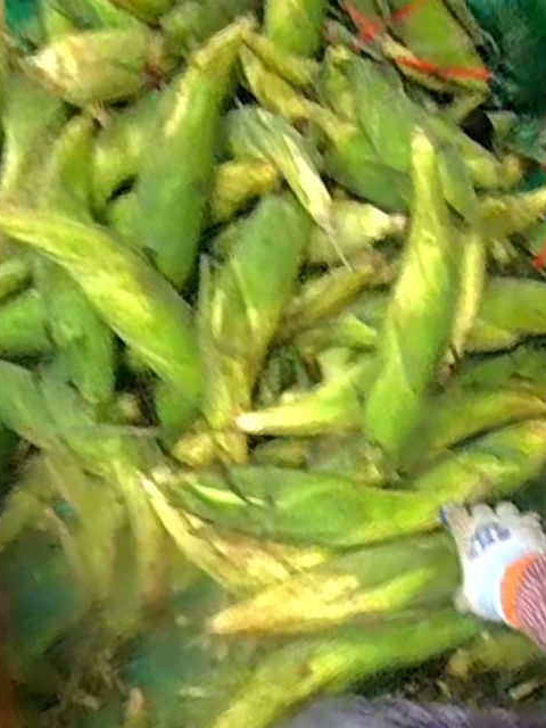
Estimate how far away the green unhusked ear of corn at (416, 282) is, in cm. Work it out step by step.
Edge pixels: (439, 165), (388, 462)
True size ≈ 30.9 cm
Apparent size = √((439 - 388)² + (462 - 165)²) = 301 px
Focal length ≈ 760 px
Depth = focal length · true size / apparent size = 760 · 30.9 / 301 = 78.0 cm
